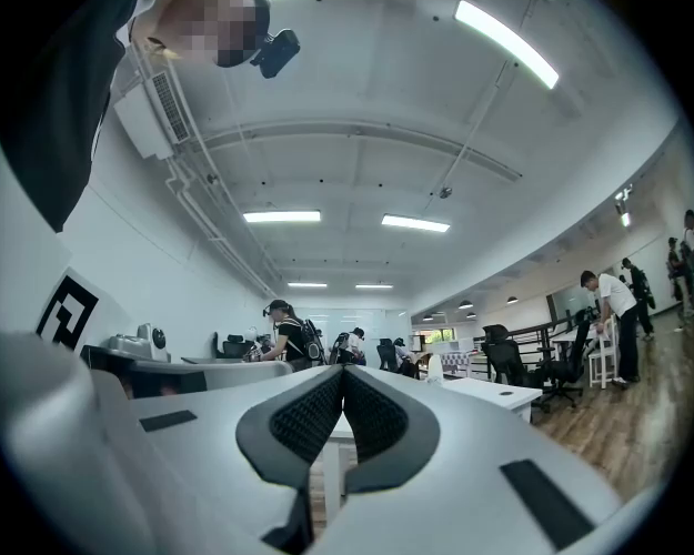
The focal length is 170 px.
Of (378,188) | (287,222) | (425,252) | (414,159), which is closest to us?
(414,159)

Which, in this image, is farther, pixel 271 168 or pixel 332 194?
pixel 332 194

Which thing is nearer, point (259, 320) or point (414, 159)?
point (414, 159)

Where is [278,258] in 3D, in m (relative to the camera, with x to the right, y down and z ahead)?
(-2.228, -0.634, 5.171)

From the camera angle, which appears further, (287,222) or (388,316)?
(388,316)

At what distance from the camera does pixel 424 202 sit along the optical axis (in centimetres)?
308.9

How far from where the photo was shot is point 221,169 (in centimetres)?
220.6

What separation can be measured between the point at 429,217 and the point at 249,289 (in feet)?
17.573

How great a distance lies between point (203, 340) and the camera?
2.697 m

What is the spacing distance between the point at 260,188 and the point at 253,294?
3.546 metres

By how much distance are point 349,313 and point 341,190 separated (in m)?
4.136

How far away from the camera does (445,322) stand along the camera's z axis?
5869 millimetres

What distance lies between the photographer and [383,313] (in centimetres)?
592.7

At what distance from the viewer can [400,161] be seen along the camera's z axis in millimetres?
2313

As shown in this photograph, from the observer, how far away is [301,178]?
2.617 m

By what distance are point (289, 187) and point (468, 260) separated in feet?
13.888

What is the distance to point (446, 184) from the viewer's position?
8.470 ft

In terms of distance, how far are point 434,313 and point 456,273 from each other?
2.649m

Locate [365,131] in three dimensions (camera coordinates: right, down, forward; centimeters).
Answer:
(24.7, -190.2, 177.4)

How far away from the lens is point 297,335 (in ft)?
4.993

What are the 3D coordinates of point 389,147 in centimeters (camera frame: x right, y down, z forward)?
(62.9, -194.7, 209.7)

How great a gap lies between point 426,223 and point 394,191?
0.931m

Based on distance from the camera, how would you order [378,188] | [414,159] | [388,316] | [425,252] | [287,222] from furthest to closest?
1. [388,316]
2. [425,252]
3. [287,222]
4. [378,188]
5. [414,159]
